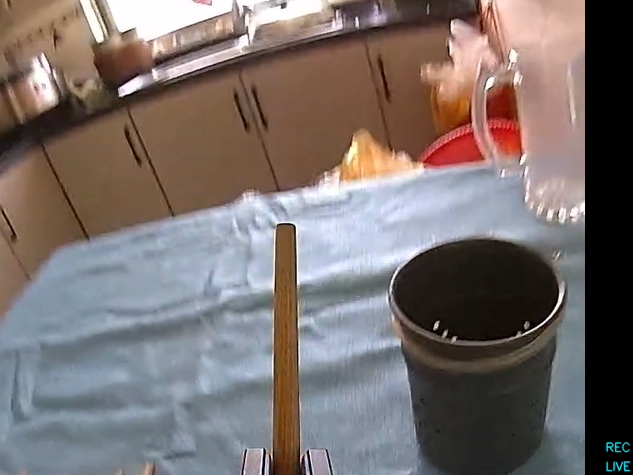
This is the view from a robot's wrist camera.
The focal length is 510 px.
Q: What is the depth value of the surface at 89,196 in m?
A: 1.68 m
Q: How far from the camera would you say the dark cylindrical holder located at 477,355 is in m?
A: 0.19 m
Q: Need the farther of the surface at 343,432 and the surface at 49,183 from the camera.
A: the surface at 49,183
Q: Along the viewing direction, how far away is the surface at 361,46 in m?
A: 1.36 m
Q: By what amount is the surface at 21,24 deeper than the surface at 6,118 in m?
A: 0.37 m
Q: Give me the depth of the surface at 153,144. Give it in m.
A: 1.57 m
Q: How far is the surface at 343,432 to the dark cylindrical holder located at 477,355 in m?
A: 0.13 m
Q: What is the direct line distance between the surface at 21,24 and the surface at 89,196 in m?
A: 0.97 m
